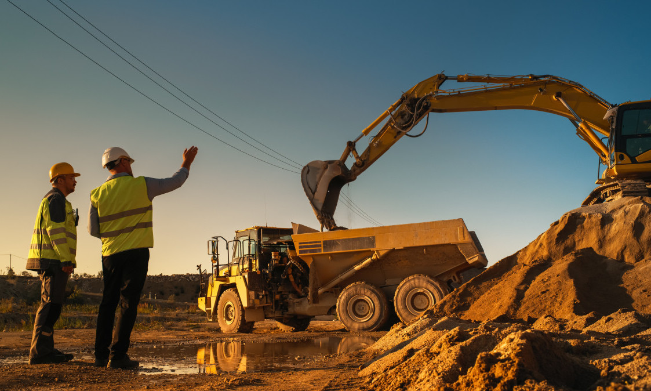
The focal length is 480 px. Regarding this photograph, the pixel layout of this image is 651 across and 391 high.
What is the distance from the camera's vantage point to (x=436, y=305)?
9.02m

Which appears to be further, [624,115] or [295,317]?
[295,317]

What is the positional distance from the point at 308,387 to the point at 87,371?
92.6 inches

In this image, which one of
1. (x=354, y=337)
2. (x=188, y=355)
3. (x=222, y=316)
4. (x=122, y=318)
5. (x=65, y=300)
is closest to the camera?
(x=122, y=318)

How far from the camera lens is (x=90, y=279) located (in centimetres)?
3406

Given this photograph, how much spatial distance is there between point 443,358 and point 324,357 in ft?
10.8

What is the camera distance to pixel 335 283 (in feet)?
37.1

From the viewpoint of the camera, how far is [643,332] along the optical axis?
16.1ft

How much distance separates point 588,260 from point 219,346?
6.75 meters

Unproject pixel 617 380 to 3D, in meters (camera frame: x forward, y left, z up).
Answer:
(2.85, -1.72, -1.09)

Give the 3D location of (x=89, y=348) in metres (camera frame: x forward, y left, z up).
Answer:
(8.14, 3.98, -2.59)

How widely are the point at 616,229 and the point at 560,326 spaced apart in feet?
12.2

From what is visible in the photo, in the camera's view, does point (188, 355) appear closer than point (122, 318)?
No

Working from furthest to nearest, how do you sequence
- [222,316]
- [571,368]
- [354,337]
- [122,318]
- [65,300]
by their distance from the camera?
[65,300] > [222,316] > [354,337] > [122,318] > [571,368]

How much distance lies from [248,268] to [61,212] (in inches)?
283

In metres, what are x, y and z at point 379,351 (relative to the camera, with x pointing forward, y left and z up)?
(6.11, -0.69, -1.98)

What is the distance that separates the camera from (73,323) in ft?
46.3

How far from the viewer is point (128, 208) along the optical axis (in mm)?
5246

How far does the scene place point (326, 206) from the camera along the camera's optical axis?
13.1m

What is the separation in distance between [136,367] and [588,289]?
6667 millimetres

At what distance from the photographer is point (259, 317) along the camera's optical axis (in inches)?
481

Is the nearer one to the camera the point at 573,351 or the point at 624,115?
the point at 573,351

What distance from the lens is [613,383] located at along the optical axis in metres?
2.68
